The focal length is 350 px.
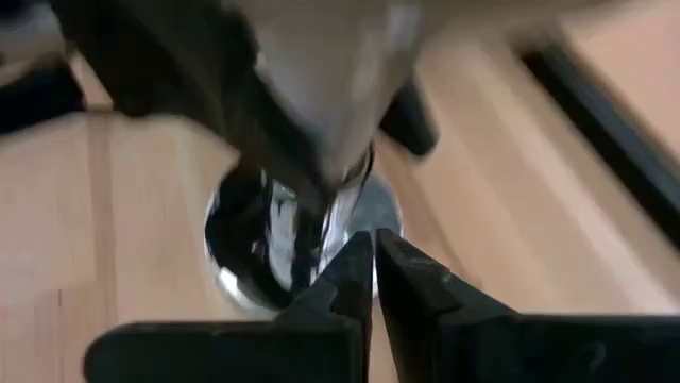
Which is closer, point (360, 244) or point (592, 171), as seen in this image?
point (360, 244)

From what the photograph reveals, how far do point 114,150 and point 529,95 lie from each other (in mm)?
307

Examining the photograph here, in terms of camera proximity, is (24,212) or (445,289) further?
(24,212)

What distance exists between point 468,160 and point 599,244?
10.0 cm

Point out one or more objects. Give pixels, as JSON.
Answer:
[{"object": "socket", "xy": [298, 239]}]

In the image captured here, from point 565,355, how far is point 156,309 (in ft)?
0.568

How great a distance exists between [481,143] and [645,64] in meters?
0.242

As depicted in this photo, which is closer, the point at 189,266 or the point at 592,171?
the point at 189,266

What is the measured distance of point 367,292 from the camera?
0.071 metres

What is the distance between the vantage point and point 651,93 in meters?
0.324

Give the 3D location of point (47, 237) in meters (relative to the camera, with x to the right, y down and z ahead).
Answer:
(-0.146, 0.023, 0.171)

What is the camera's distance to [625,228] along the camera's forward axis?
0.235 meters

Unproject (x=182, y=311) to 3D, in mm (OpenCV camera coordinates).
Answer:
(-76, 57, 165)

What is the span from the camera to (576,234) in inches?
8.92

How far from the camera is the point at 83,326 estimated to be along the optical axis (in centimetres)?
15.5

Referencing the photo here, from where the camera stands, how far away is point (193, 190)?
197 mm

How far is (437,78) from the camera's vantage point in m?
0.280

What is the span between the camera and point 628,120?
11.62 inches
